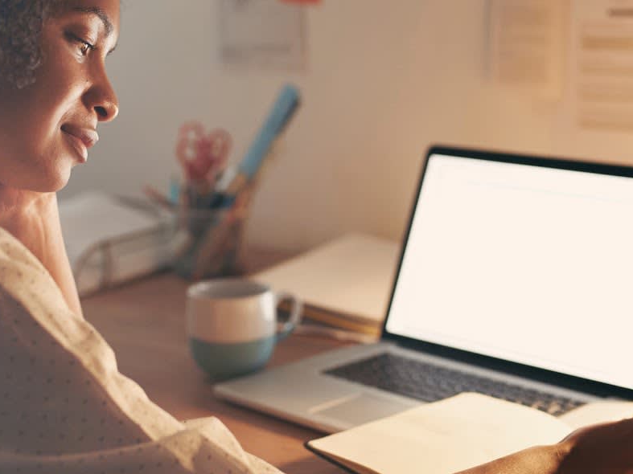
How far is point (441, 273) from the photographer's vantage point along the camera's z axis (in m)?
1.25

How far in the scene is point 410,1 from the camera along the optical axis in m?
1.59

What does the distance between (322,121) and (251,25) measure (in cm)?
21

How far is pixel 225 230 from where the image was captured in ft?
5.18

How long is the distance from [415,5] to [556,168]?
527 mm

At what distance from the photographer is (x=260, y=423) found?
1.07 metres

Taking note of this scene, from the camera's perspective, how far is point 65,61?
816mm

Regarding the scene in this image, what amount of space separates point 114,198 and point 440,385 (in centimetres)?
96

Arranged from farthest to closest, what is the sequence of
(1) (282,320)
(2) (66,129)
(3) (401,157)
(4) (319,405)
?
1. (3) (401,157)
2. (1) (282,320)
3. (4) (319,405)
4. (2) (66,129)

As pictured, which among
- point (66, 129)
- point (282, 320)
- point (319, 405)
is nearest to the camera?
point (66, 129)

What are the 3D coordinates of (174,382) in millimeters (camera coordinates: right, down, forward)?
(-160, 165, 1194)

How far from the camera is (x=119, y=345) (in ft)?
4.33

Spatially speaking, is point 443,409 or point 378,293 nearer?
point 443,409

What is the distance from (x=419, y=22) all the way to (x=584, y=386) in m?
0.72

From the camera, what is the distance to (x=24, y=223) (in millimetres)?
1155

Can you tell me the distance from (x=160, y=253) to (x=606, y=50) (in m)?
0.76

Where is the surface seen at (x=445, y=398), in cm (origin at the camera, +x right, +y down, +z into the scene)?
(14, 18, 110)

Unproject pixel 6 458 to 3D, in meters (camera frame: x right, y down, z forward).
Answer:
(-0.18, 0.13, 0.64)

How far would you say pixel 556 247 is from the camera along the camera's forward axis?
1147 mm

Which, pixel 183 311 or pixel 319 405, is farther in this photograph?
pixel 183 311

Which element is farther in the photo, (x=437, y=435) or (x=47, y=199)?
(x=47, y=199)

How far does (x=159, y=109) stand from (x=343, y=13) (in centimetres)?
42

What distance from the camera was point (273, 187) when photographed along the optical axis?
180cm
